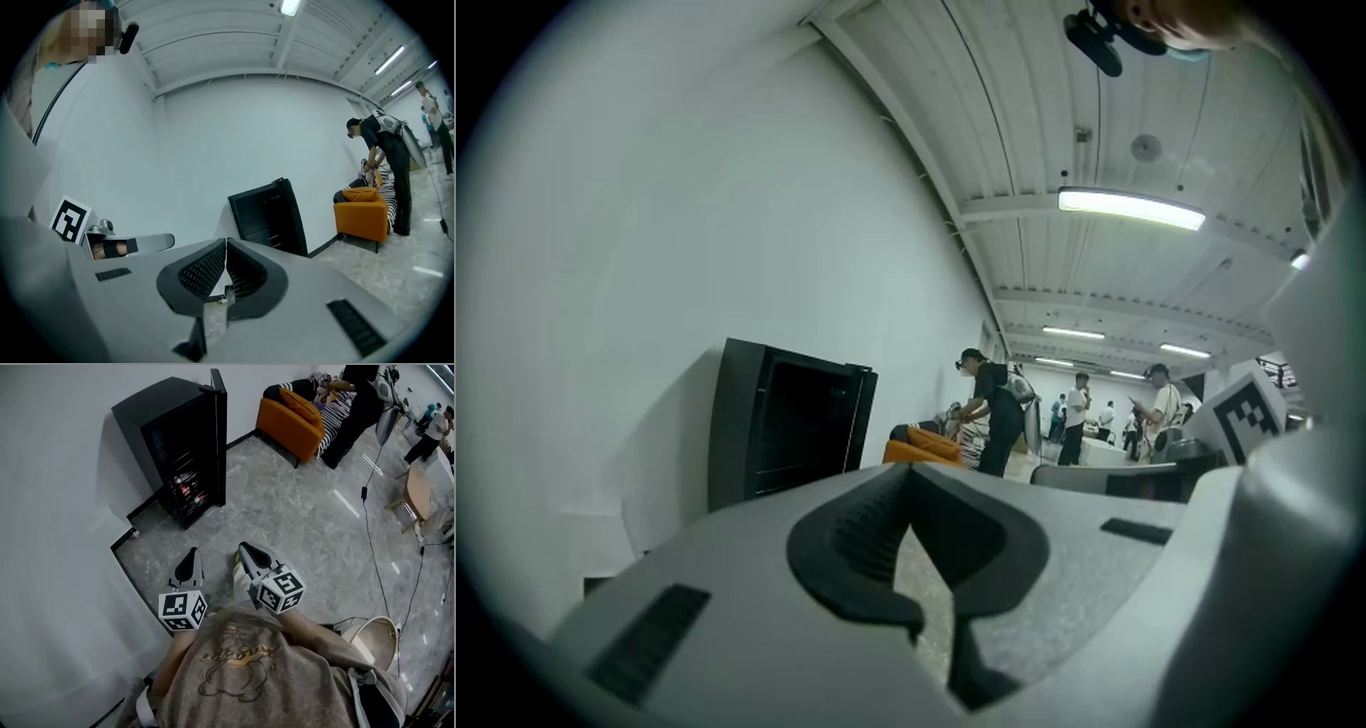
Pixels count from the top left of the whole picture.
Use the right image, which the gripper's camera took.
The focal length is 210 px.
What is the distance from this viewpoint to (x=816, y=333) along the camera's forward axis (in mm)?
1011

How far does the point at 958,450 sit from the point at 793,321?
51.83 inches

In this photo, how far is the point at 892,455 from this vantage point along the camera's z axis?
1.602 m

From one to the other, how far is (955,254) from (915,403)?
5.597ft

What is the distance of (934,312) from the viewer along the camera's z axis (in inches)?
80.89

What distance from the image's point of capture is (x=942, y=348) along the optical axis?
234.7 centimetres

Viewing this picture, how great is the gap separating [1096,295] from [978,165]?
2614mm

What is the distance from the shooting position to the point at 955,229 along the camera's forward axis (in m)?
2.143

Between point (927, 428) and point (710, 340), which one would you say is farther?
point (927, 428)

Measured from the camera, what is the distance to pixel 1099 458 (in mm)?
2801

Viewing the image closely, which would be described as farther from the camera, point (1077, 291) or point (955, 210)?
point (1077, 291)

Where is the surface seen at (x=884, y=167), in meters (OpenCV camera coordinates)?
(-0.173, -1.308, 1.156)

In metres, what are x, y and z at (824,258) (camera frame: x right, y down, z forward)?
(-0.427, -0.512, 0.975)

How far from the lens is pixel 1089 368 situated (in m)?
4.425

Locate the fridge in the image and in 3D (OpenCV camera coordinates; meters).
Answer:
(788,419), at (-0.520, 0.251, 0.825)

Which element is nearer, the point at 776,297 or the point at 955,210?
the point at 776,297

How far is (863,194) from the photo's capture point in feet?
3.517

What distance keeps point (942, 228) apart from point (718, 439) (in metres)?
2.339
